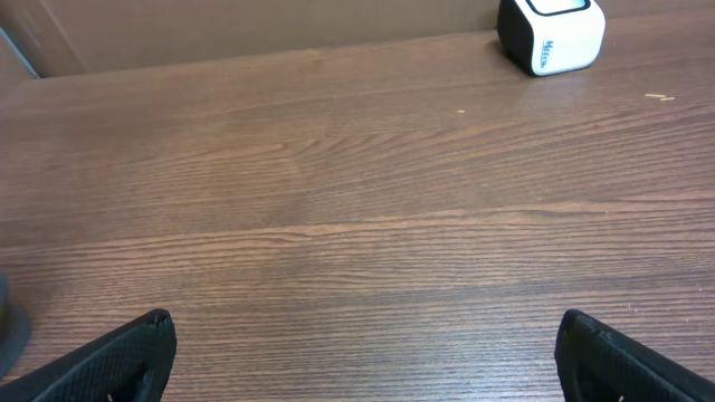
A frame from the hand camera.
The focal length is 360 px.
Quick one: the point at (149, 59) or the point at (598, 336), which is farther out from the camera? -> the point at (149, 59)
Has the point at (182, 30) got more than 1000 millimeters of space between it and the camera? -> no
Please identify which of the point at (286, 19) and the point at (435, 209) is nearest the camera. -> the point at (435, 209)
What depth would a depth sensor at the camera report for the point at (180, 284)? -> about 277 millimeters
How far away does the point at (39, 308) sit from the point where this was shot? -> about 273 millimeters
Calculate the distance from the point at (598, 336) to the point at (180, 284). -> about 278 millimeters
